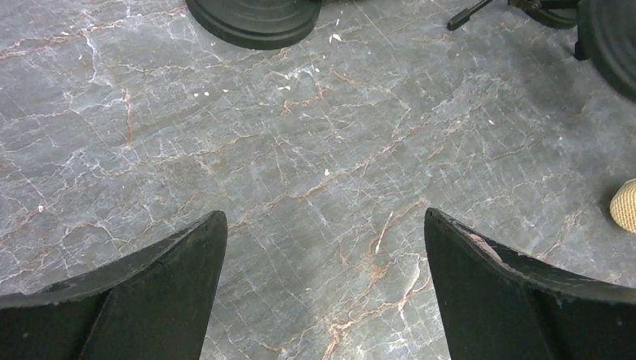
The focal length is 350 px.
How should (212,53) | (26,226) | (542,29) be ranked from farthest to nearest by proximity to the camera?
(542,29) > (212,53) > (26,226)

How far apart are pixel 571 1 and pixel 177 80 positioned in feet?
1.267

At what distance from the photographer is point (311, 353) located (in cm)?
21.4

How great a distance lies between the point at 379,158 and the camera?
0.272 metres

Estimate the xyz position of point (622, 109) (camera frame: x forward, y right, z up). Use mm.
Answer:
(370, 333, 77)

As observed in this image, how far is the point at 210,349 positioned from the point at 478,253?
16.7cm

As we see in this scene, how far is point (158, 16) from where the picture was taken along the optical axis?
0.267 meters

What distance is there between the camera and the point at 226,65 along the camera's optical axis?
0.878 feet

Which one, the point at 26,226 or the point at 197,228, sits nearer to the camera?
the point at 197,228

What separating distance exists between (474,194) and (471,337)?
20.4 centimetres

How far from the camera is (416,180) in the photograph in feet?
0.898

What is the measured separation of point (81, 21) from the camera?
25.1 centimetres

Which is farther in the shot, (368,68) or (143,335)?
(368,68)

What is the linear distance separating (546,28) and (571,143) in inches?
5.81

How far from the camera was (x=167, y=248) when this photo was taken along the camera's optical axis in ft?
0.340

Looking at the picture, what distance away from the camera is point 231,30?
266mm

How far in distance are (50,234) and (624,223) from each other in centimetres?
42.5

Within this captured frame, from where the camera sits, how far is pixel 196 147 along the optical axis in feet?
0.788

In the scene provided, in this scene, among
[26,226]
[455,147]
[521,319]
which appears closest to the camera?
[521,319]

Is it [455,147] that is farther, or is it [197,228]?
[455,147]

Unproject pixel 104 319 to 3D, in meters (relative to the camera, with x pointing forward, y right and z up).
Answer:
(0.070, -0.041, -0.027)

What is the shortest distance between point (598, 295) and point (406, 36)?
12.15 inches

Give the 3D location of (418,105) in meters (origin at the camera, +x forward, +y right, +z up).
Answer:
(0.300, 0.087, 0.064)
